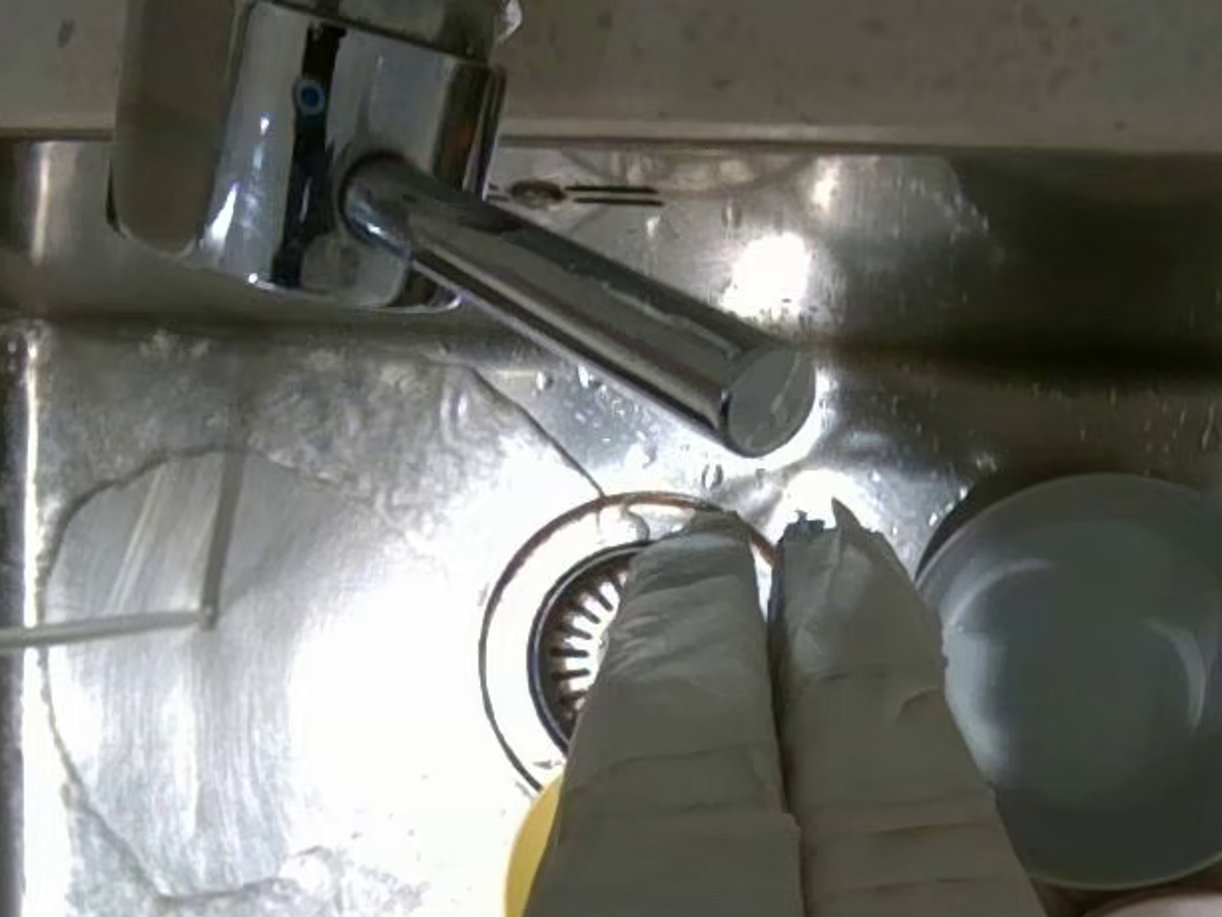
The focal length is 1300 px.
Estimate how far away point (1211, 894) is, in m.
0.37
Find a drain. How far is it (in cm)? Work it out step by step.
Location: (551, 611)
Edge pixels: (494, 730), (641, 495)
Size in the image = sqrt((641 - 494)**2 + (730 - 495)**2) = 277 px
Real size ~ 9.3 cm
Depth = focal length * real size / size in the image = 1300 * 9.3 / 277 = 43.6 cm
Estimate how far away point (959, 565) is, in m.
0.37
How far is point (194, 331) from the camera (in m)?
0.44
